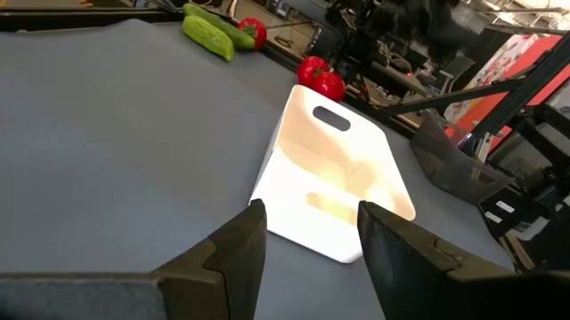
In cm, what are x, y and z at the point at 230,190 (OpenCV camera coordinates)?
(-5.6, 2.7, 28.2)

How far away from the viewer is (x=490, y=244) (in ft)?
1.480

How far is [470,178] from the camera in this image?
20.74 inches

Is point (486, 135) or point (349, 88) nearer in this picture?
point (486, 135)

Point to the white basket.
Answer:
[334,178]

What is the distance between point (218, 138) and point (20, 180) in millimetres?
182

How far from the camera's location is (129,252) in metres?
0.194

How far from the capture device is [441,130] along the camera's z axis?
0.582 meters

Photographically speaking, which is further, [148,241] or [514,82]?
[514,82]

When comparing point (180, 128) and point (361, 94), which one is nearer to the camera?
point (180, 128)

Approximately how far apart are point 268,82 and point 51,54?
334mm

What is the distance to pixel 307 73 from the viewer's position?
2.011ft

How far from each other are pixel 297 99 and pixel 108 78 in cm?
23.2

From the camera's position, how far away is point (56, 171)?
216mm

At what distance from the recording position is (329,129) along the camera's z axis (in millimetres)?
399

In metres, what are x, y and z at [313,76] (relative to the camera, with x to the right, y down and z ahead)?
(0.056, -0.186, 0.614)

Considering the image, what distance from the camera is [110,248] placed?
190 millimetres

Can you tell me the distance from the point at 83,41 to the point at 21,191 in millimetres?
270
